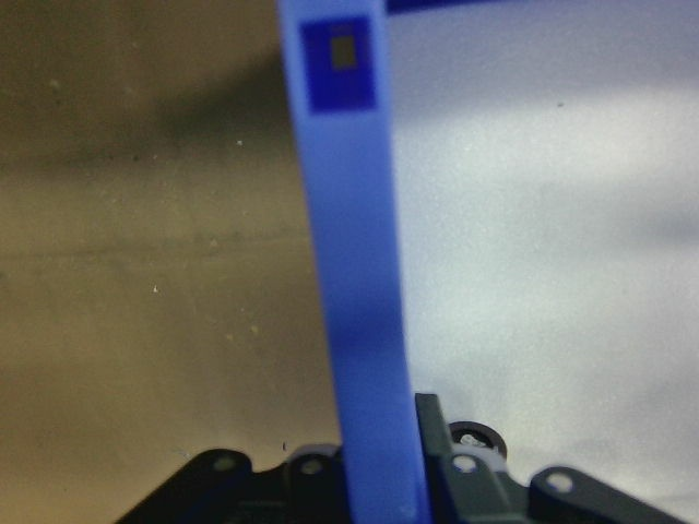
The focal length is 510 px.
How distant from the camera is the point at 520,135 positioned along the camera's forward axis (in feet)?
0.724

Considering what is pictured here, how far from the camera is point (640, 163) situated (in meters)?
0.228

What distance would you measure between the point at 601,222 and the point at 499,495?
0.177 meters

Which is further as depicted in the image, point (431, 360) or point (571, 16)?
point (431, 360)

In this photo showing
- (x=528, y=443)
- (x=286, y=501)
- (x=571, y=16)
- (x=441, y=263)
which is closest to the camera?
(x=286, y=501)

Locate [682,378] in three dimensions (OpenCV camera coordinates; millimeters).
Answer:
(182, 64, 280)

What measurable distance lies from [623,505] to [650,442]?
0.239m

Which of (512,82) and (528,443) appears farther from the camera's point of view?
(528,443)

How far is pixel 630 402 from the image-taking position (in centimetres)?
28.3

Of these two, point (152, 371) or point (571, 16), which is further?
point (152, 371)

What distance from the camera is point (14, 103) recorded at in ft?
0.691

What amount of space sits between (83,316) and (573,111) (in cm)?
25.0

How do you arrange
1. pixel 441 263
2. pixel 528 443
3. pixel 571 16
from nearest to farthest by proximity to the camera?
pixel 571 16 < pixel 441 263 < pixel 528 443

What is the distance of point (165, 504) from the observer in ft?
0.327

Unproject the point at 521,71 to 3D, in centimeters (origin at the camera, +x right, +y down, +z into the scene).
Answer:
(6.9, -7.9, 20.9)

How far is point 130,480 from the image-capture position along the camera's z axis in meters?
0.298

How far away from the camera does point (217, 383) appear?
0.891ft

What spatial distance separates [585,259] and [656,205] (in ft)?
0.129

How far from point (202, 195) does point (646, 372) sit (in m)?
0.251

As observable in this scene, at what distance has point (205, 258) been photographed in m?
0.242

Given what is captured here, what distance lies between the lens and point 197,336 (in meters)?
0.259

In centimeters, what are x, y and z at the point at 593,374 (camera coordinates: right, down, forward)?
(13.0, 6.1, 27.5)

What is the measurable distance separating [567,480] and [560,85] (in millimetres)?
167
